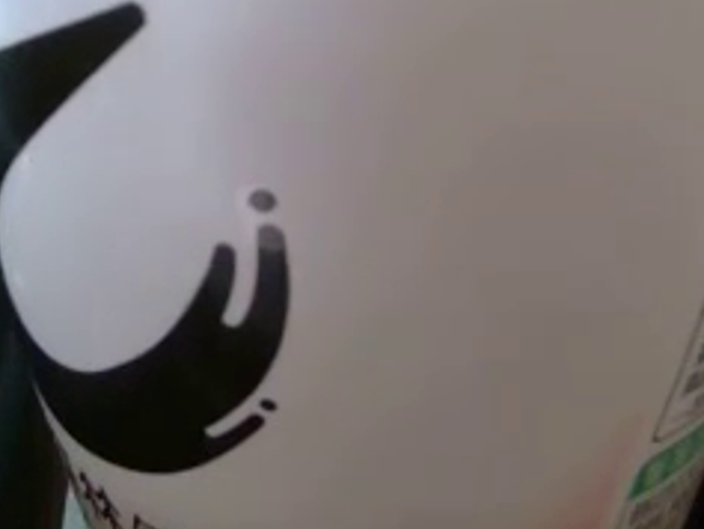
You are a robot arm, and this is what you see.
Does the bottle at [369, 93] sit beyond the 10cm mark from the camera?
no
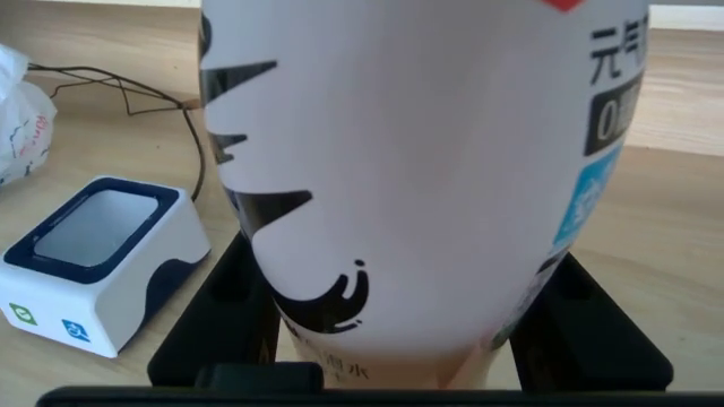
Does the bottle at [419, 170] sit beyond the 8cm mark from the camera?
no
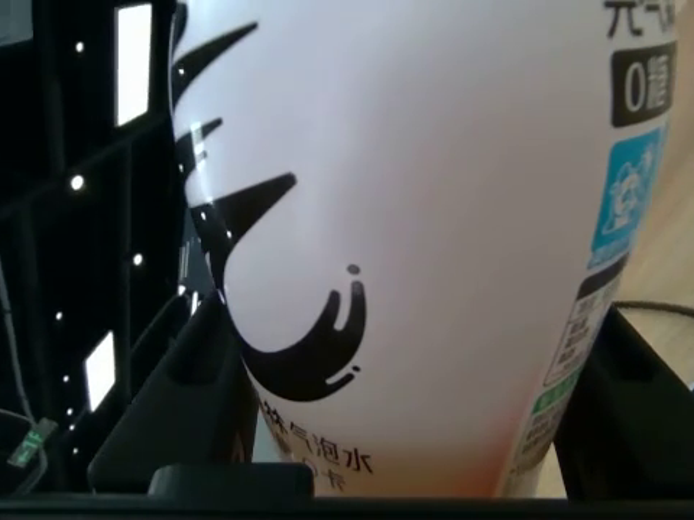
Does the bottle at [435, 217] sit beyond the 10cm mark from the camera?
no
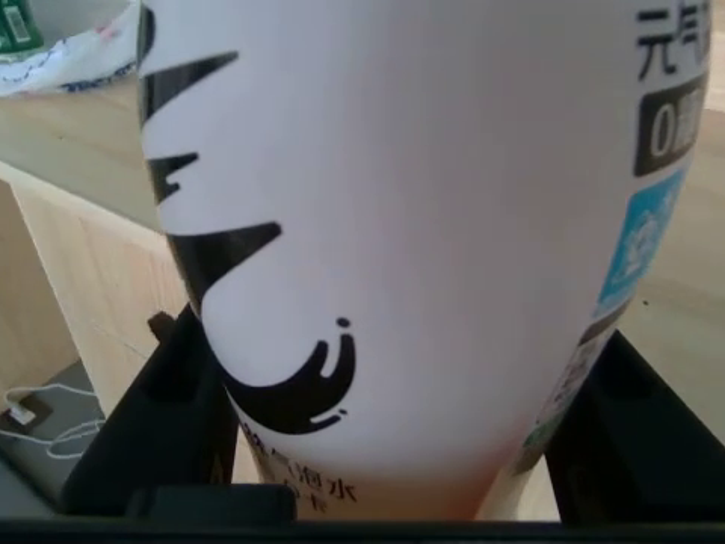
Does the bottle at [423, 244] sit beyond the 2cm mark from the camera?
yes
